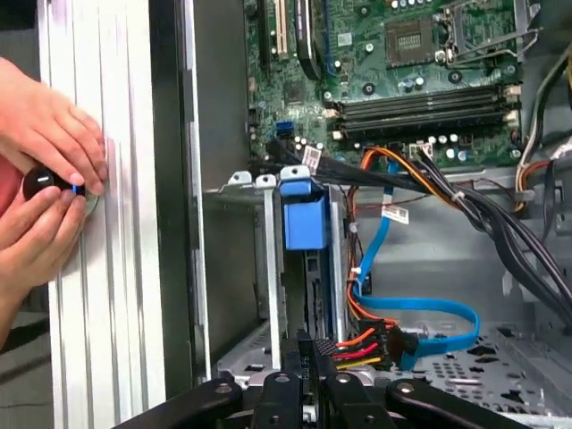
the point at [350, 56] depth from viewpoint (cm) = 34.1
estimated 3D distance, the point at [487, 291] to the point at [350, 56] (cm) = 25.7
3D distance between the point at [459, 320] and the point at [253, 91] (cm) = 30.4
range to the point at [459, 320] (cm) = 33.3
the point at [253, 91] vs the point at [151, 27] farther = point at [253, 91]
